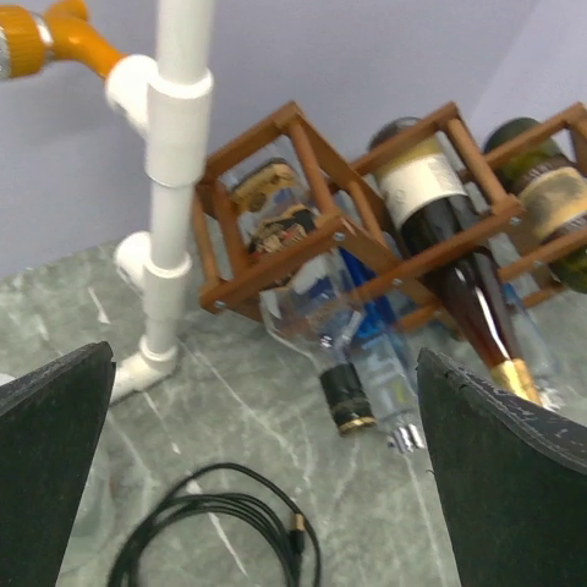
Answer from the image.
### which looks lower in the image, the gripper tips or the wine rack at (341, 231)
The gripper tips are lower in the image.

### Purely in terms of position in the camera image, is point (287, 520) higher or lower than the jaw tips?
In the camera image, point (287, 520) appears lower than the jaw tips.

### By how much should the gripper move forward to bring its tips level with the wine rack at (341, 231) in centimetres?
I'd say 18.5cm.

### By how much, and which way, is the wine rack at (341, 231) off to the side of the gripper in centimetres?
About 4.3cm to the right.

